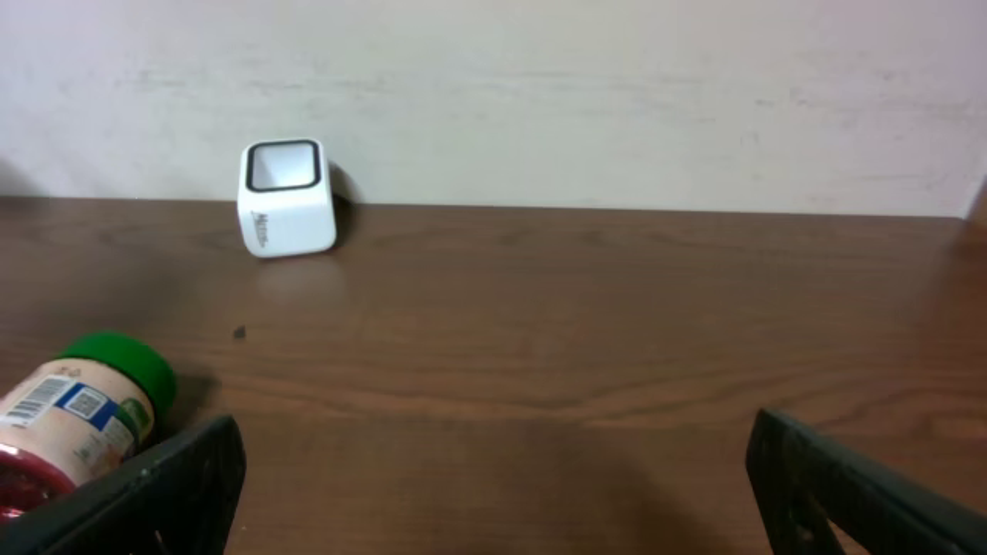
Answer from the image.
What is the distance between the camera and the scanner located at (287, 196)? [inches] Close to 18.7 in.
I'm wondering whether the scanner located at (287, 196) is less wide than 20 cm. Yes
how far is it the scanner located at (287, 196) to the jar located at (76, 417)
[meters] Best guess: 0.275 m.
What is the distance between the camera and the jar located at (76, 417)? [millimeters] Roughly 242 mm from the viewpoint.
